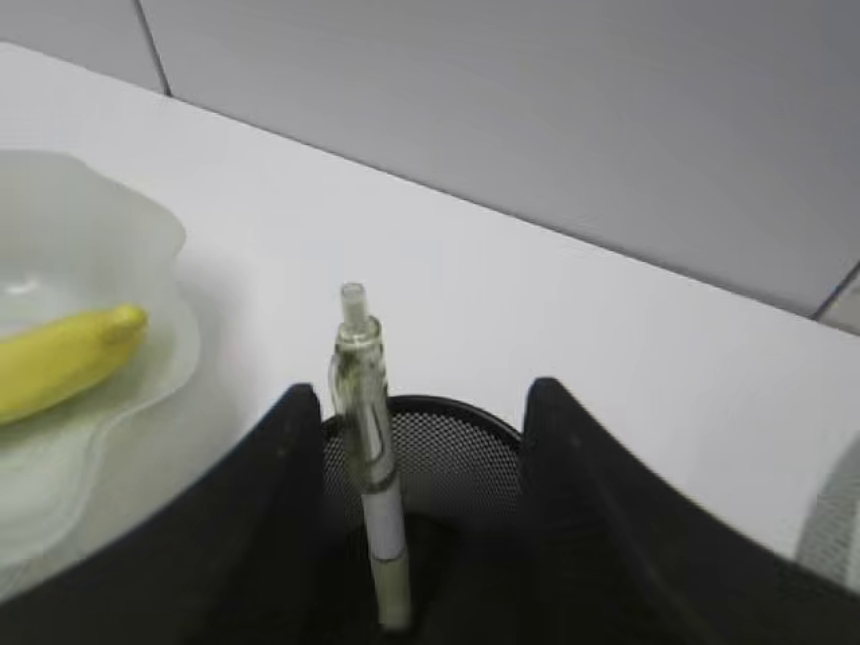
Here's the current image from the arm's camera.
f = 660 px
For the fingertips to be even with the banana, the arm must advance 4.6 inches.
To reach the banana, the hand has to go left.
